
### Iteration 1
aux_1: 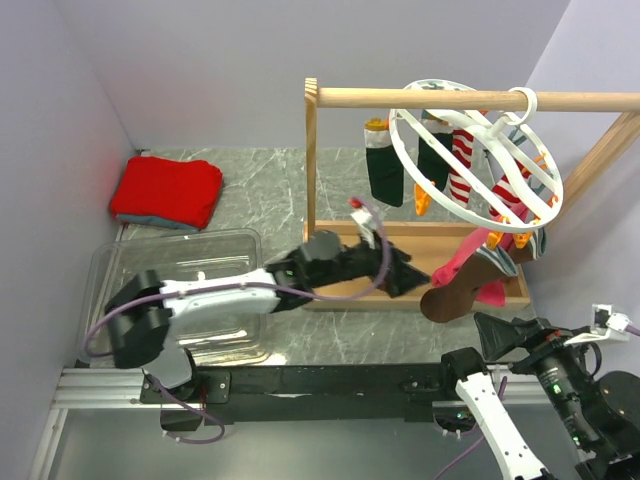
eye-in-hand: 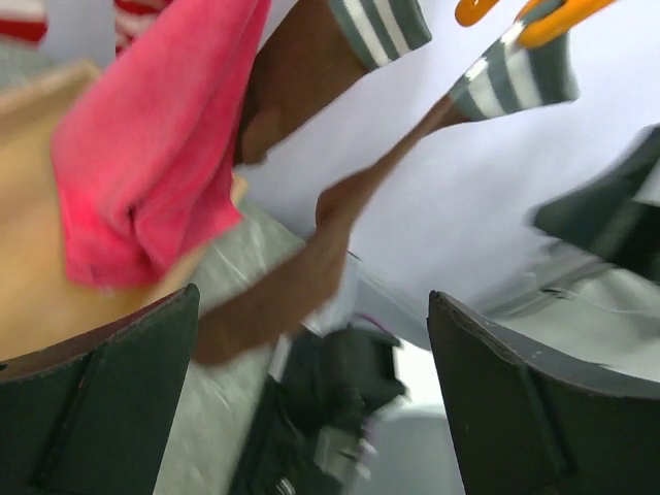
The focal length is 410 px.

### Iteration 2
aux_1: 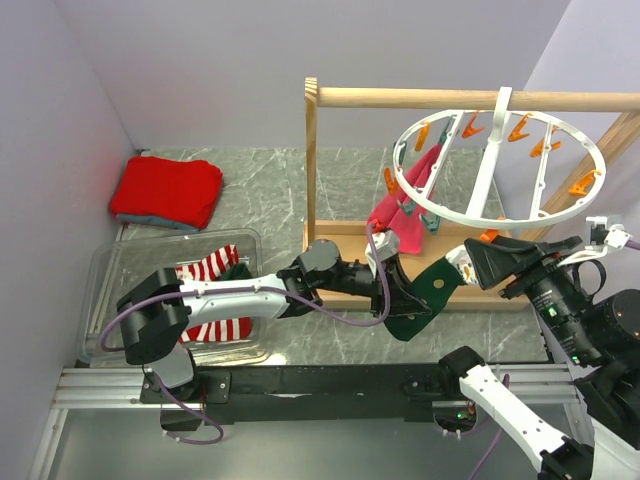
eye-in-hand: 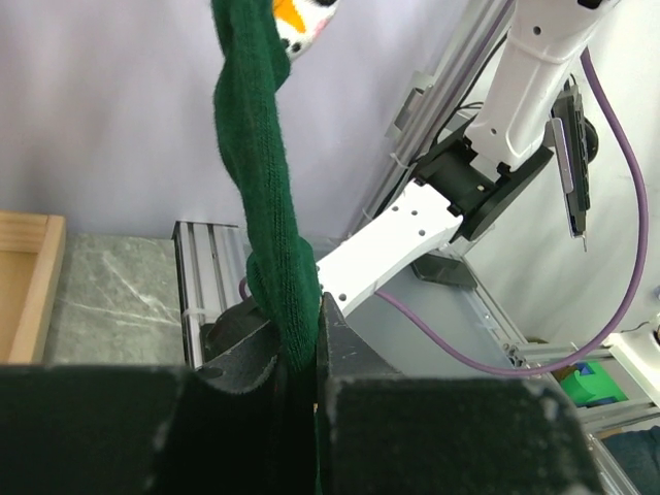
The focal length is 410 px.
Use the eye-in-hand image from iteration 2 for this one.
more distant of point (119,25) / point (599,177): Point (599,177).
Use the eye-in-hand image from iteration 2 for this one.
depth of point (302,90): 0.526 m.
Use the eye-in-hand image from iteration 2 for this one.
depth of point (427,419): 0.031 m.
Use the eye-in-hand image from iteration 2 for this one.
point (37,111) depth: 0.436 m.
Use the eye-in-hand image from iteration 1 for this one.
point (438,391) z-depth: 0.378 m.
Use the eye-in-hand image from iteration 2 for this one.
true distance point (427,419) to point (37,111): 0.544 m.
